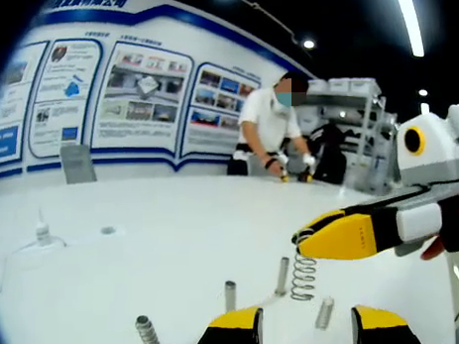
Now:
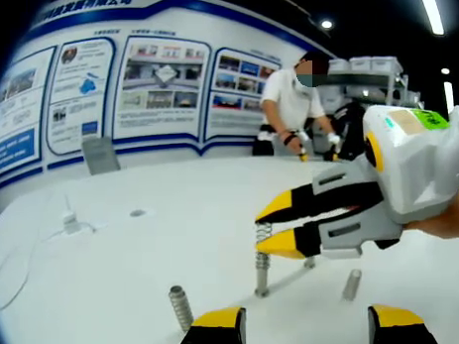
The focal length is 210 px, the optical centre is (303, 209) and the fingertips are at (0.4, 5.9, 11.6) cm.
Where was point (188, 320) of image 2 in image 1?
out of view
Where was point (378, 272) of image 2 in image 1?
[351, 298]
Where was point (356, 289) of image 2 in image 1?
[329, 317]
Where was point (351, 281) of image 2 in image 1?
[324, 309]
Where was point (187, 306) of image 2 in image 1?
[155, 336]
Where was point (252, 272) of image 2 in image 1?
[219, 300]
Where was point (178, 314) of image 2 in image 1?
out of view
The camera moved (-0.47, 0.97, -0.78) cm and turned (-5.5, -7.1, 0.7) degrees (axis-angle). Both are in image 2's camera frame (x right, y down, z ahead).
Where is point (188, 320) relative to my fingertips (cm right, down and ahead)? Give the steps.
Same point in image 1: out of view, so can't triangulate
Depth by eye ≈ 15.2 cm
Right of the camera ≈ -10.5 cm
Down from the camera ≈ 10.2 cm
From the fingertips = (right, down, depth) − fingertips = (-10.5, 10.2, 15.2) − (0.4, 5.9, 11.6) = (-10.9, 4.3, 3.6) cm
Would the fingertips close on that exact spot? no
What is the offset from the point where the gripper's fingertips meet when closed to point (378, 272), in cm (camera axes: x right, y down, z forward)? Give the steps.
Same point in image 1: (351, 298)
Lens distortion: small
Corrected for the turn = (351, 298) rotated by (5.5, 7.1, -0.7) degrees = (378, 277)
Shift in y = 277 − 272 = 5 px, too small to triangulate
Depth by eye ≈ 30.3 cm
Right of the camera ≈ 11.7 cm
Down from the camera ≈ 9.8 cm
From the fingertips = (right, down, depth) − fingertips = (11.7, 9.8, 30.3) − (0.4, 5.9, 11.6) = (11.3, 3.9, 18.7) cm
Would the fingertips close on that exact spot? no
